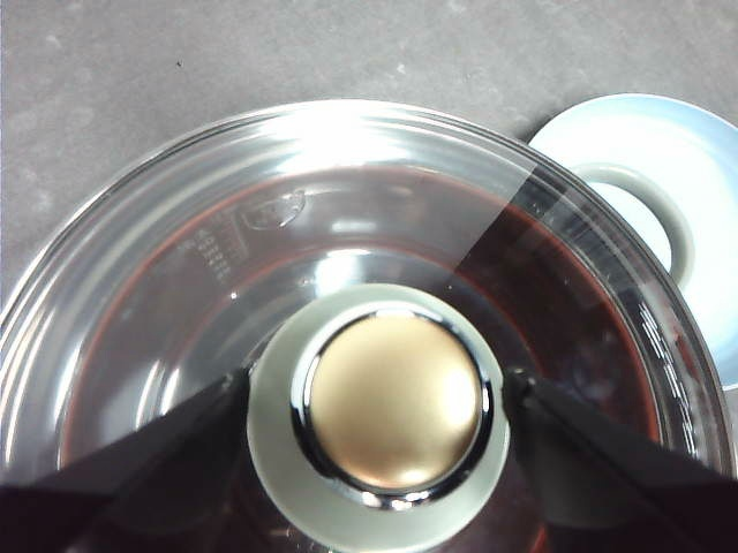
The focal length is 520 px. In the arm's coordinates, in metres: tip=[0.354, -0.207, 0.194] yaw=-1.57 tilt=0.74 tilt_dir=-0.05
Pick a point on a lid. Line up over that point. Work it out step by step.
Lid: pixel (280, 207)
Spot straight below the gripper: (377, 383)
Error right in the picture ≈ -0.037 m
Error up in the picture ≈ 0.080 m
Picture right, in the arm's axes = (cos(yaw), sin(yaw)) = (cos(-1.57), sin(-1.57)) = (0.001, -1.000)
Picture up, in the arm's axes = (-sin(yaw), cos(yaw)) = (1.000, 0.001)
Move = error right × picture right + error up × picture up = -0.037 × (0.001, -1.000) + 0.080 × (1.000, 0.001) = (0.080, 0.037) m
Target = tip + move = (0.354, -0.207) + (0.080, 0.037) = (0.434, -0.170) m
Distance to move = √(0.080² + 0.037²) = 0.088 m
Already lined up (within 0.02 m)? 0.088 ≥ 0.02, so no
